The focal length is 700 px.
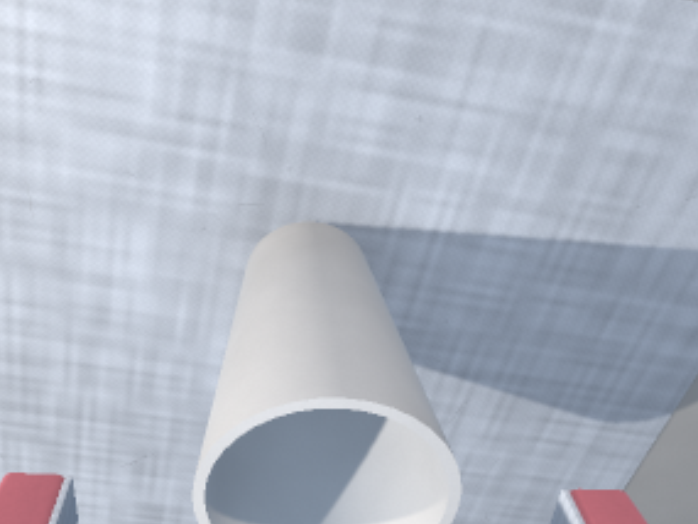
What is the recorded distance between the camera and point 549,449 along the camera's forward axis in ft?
1.067

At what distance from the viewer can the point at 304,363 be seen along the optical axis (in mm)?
170

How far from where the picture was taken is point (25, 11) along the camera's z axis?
21.4 centimetres

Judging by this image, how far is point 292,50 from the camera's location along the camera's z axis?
0.750ft

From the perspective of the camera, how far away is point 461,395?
30.5 cm

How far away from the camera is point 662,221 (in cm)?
27.3

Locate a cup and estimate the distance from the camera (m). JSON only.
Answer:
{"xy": [319, 464], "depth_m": 0.220}

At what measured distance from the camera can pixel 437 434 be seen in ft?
0.541

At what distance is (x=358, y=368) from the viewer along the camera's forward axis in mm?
170
